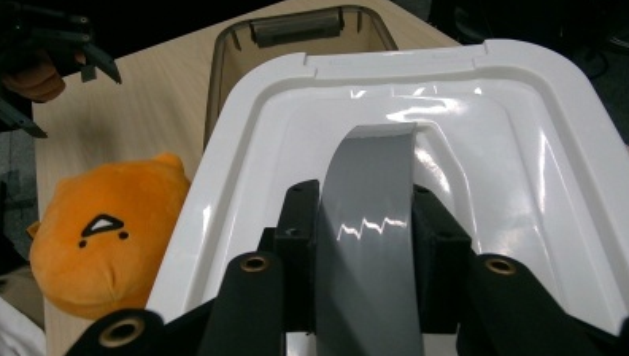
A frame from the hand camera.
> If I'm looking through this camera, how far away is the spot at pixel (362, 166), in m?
Around 0.091 m.
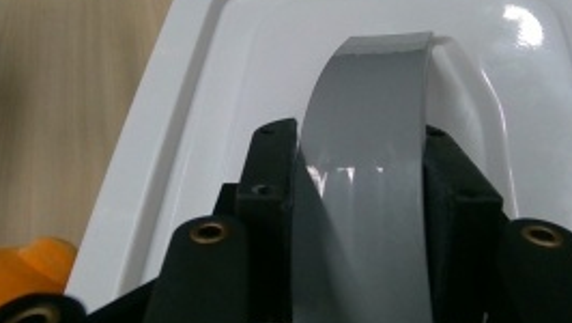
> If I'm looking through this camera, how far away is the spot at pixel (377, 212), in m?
Around 0.078 m.
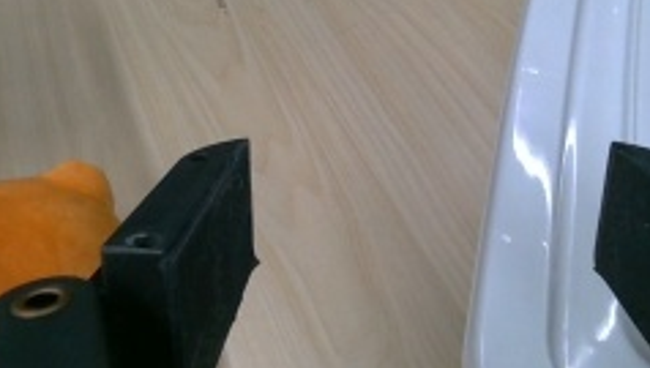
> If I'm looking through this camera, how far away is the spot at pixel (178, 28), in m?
Around 0.412 m.
